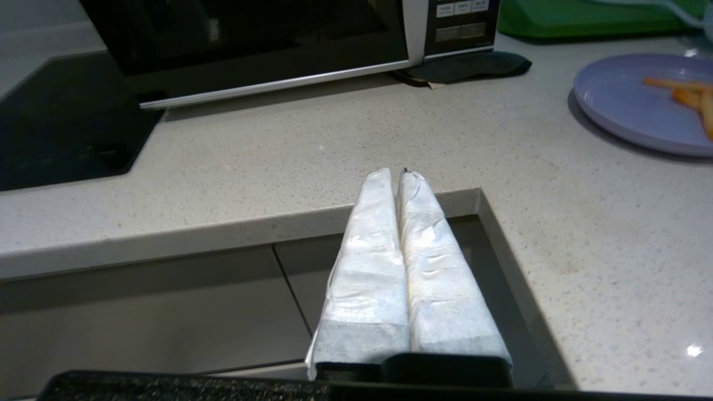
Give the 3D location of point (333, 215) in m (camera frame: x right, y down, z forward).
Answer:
(-0.024, 0.014, 0.352)

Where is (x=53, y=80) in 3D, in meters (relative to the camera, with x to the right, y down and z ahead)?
(-0.577, -0.229, 0.673)

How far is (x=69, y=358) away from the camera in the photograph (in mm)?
523

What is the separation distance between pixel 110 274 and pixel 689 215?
1.883 ft

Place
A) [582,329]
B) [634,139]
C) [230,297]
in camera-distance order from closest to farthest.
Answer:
[582,329] → [634,139] → [230,297]

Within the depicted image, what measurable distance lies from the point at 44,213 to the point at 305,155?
305 millimetres

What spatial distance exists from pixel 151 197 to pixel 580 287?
0.423 m

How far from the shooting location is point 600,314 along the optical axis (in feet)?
0.804

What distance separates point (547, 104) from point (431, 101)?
135 millimetres

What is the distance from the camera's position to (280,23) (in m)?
0.424

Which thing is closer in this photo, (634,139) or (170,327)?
(634,139)

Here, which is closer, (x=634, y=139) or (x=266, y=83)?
(x=634, y=139)

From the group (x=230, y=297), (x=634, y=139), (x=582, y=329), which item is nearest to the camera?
(x=582, y=329)

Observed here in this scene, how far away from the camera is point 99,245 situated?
1.196ft

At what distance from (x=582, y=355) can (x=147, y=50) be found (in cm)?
52.5

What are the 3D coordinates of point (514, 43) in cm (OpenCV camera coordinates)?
(24.2, -24.5, 55.2)

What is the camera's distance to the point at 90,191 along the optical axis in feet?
1.384

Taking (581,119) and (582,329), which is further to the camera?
(581,119)

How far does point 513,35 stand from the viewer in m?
0.577

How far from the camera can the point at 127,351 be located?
52.4 cm

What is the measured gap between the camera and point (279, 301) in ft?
1.521

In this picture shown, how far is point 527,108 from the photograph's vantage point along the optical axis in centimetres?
41.6

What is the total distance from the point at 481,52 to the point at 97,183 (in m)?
0.519
